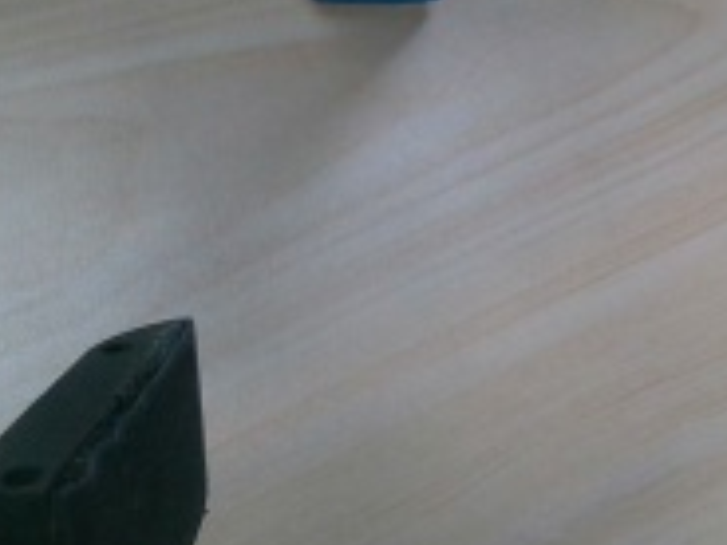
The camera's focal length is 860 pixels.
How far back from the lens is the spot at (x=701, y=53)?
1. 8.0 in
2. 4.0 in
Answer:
1
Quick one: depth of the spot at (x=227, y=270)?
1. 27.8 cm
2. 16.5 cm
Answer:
2
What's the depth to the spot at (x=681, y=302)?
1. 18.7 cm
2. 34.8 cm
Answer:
1
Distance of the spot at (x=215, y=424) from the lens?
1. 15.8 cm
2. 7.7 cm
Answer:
1
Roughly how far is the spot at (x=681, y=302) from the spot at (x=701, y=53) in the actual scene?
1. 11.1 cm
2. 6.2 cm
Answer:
2
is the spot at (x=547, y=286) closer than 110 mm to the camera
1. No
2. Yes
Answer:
1
